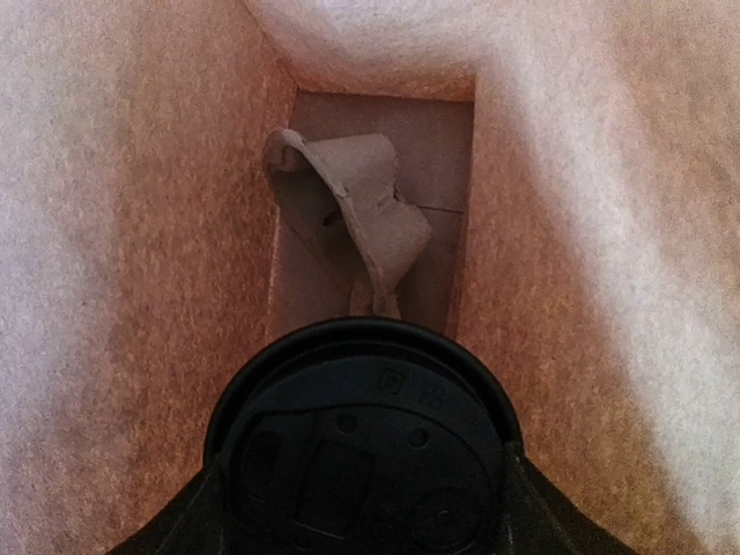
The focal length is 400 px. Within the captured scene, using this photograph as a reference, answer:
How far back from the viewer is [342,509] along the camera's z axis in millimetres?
72

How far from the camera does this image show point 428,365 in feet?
0.27

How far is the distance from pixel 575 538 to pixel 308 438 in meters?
0.05

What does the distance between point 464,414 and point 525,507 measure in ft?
0.08

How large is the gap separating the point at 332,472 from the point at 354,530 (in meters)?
0.01

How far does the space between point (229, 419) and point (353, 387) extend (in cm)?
3.1

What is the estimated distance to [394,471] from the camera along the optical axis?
74 mm

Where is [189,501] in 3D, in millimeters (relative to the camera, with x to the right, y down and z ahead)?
(-33, 44, 64)

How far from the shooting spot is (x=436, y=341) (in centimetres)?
8.8

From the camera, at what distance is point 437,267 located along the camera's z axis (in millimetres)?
242

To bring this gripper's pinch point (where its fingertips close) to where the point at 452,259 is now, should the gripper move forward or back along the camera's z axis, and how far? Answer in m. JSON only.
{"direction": "forward", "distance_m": 0.146}

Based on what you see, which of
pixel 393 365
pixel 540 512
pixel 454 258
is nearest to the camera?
pixel 540 512

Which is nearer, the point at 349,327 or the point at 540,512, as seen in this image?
the point at 540,512

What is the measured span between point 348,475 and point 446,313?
0.18 metres

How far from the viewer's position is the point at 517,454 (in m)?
0.07

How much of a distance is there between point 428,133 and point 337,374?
19.3cm

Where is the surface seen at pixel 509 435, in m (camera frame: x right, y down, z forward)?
(0.034, 0.037, 0.082)

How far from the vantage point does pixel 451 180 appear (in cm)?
23.5

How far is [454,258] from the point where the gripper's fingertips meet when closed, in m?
0.17

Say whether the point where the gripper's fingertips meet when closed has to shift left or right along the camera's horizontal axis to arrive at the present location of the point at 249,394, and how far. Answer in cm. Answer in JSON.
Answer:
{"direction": "left", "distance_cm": 2.7}

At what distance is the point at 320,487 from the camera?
74mm

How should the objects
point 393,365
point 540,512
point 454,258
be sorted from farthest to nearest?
1. point 454,258
2. point 393,365
3. point 540,512

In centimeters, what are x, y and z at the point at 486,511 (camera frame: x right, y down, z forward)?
(2.6, 4.9, 6.9)

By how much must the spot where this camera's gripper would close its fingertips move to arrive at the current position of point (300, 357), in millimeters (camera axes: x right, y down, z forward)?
(-14, -33, -8)

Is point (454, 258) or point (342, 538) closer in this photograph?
point (342, 538)

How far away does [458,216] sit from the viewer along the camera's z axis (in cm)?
23.7

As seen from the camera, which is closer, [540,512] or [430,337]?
[540,512]
